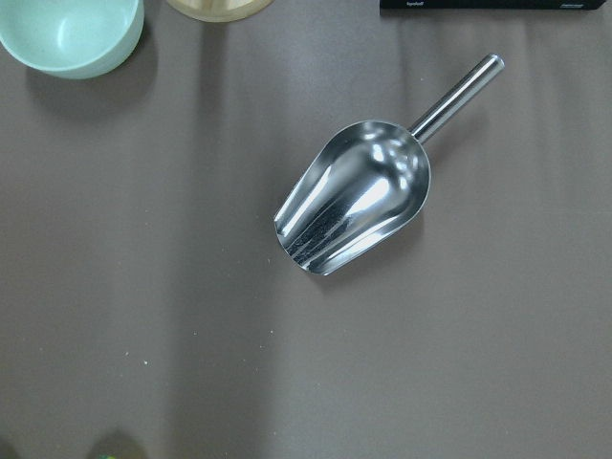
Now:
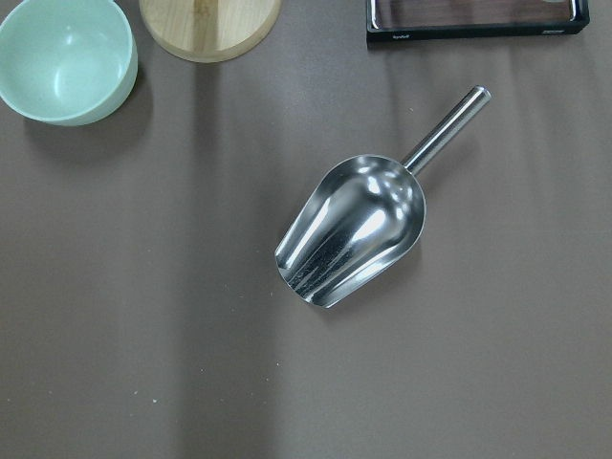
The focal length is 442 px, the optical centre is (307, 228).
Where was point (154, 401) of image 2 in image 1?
[145, 362]
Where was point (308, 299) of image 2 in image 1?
[305, 267]
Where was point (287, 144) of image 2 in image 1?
[292, 109]
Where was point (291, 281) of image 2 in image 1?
[289, 248]
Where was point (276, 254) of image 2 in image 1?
[275, 220]
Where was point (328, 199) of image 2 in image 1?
[330, 165]
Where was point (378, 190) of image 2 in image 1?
[382, 159]
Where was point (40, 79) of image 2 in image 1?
[44, 31]
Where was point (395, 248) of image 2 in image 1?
[396, 218]
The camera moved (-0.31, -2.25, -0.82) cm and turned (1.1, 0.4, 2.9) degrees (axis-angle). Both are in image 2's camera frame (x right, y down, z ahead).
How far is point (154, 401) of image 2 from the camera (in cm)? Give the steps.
Same point in image 1: (145, 362)
Lens distortion: small
With the camera's turn undone = (145, 362) rotated by (-1.1, -0.4, -2.9) degrees = (148, 380)
Shift in y = 380 - 401 = -21 px
Pixels from centre = 380 - 228 = 152 px
Depth = (focal length · move down - pixels from centre · move ahead) / shift = (442 · (-2.25) - 152 · (-0.82)) / (-21) = (-994.5 - (-124.64)) / (-21) = -869.86 / (-21) = 41.4 cm
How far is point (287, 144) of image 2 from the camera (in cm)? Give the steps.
Same point in image 1: (292, 109)
Lens distortion: small
With the camera's turn undone = (292, 109) rotated by (-1.1, -0.4, -2.9) degrees = (283, 119)
Shift in y = 119 - 144 = -25 px
Pixels from centre = 119 - 228 = -109 px
Depth = (focal length · move down - pixels from centre · move ahead) / shift = (442 · (-2.25) - (-109) · (-0.82)) / (-25) = (-994.5 - 89.38) / (-25) = -1083.88 / (-25) = 43.4 cm
